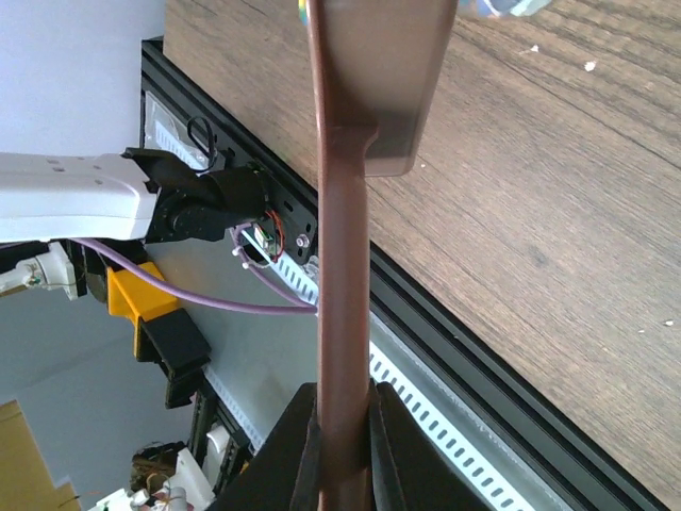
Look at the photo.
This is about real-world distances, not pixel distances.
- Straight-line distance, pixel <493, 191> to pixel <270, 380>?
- Looks like 445mm.
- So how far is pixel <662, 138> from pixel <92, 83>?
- Best guess: 660mm.
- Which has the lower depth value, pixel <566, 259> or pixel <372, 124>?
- pixel <372, 124>
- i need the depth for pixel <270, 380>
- Roughly 613mm from the viewpoint.
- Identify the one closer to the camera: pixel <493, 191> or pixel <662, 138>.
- Pixel <662, 138> is closer to the camera.
